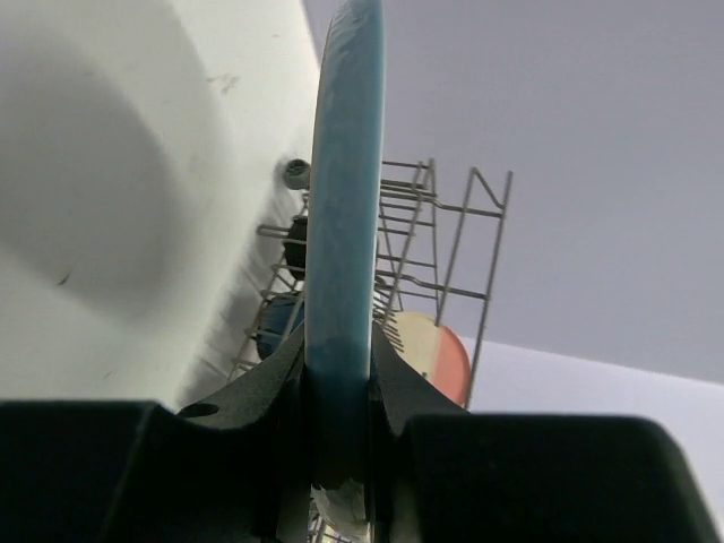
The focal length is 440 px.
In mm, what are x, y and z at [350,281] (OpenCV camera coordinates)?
(-2, 1, 94)

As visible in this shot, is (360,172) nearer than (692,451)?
Yes

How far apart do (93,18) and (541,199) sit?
57.0cm

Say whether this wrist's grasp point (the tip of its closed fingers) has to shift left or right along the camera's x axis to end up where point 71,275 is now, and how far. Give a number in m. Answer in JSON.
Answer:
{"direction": "left", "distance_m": 0.168}

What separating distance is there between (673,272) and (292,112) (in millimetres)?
630

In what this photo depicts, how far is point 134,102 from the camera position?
0.948ft

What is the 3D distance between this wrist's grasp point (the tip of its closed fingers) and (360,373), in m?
0.055

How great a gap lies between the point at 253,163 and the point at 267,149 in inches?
1.23

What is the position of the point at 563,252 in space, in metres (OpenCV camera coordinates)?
(0.338, -0.036, 0.731)

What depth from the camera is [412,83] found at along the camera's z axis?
0.535 metres

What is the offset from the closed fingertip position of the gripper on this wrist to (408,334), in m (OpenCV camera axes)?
(0.092, 0.089, 0.638)

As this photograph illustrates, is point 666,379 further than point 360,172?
Yes

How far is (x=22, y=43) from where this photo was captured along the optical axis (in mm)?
219

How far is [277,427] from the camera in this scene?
2.66 inches

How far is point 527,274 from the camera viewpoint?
32.04 inches

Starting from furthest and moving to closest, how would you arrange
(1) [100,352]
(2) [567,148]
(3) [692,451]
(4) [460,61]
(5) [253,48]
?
(3) [692,451], (2) [567,148], (4) [460,61], (5) [253,48], (1) [100,352]

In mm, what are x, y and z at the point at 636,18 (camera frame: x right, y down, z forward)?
(256, -238, 407)

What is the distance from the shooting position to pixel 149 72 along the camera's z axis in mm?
298

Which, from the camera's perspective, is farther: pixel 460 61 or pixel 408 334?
pixel 408 334

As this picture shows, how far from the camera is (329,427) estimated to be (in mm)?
96

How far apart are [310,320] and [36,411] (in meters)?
0.064

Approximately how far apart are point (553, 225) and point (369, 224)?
2.168 feet

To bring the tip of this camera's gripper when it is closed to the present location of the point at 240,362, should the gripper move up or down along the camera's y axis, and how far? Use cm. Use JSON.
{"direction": "down", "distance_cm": 6.3}

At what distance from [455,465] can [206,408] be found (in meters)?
0.054

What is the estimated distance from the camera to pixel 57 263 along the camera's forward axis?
25.5 cm

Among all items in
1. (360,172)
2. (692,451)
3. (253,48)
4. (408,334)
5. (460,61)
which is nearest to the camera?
(360,172)

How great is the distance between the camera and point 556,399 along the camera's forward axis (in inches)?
40.93
